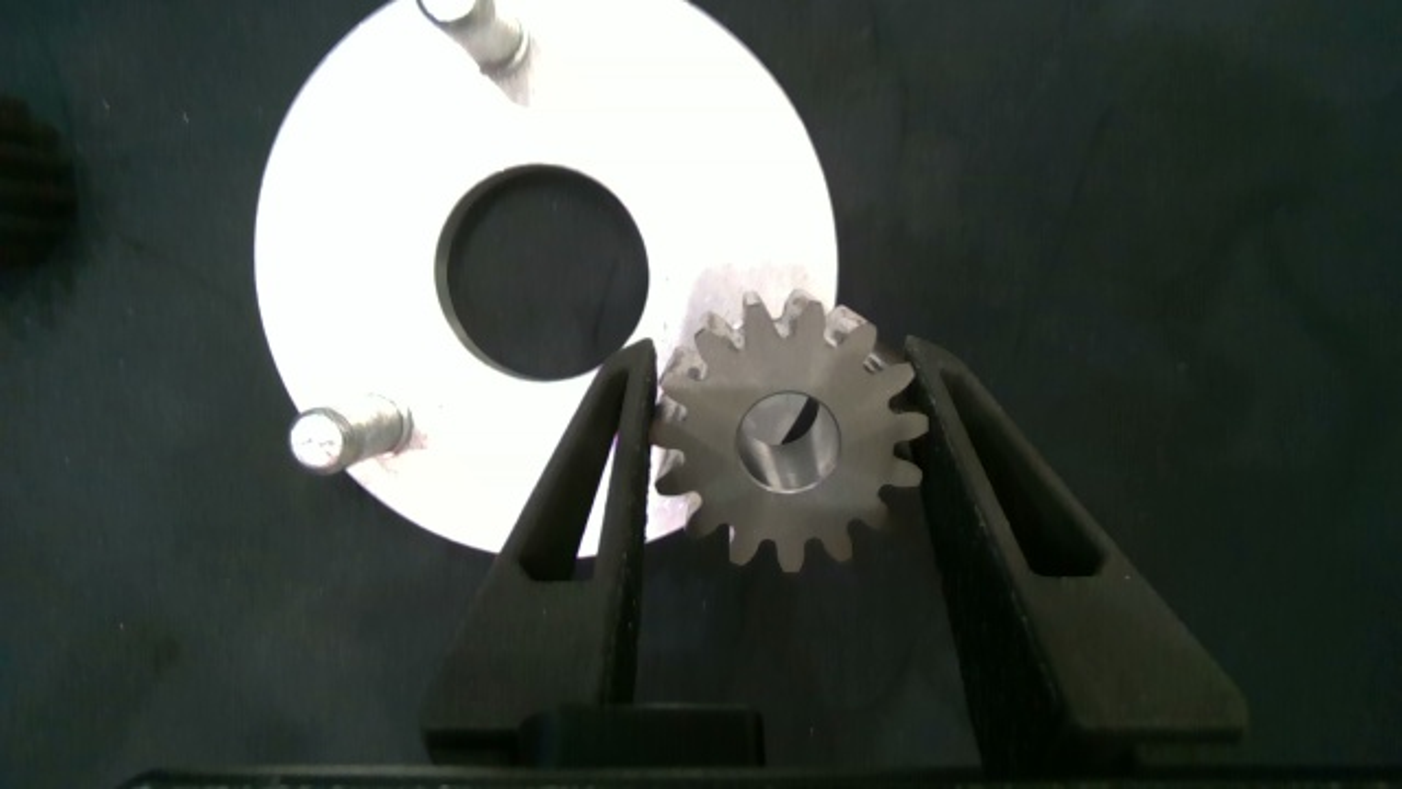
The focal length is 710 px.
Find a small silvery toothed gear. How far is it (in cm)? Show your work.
Position in the image: (820, 450)
Edge pixels: (705, 533), (870, 325)
Span in pixels = √((870 - 705)² + (533 - 325)²) = 265 px
Physical span ≈ 3.9 cm
Depth = focal length · physical span / span in pixels = 710 · 3.9 / 265 = 10.4 cm
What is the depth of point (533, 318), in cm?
17.5
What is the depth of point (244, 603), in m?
0.19
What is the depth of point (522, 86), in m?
0.16
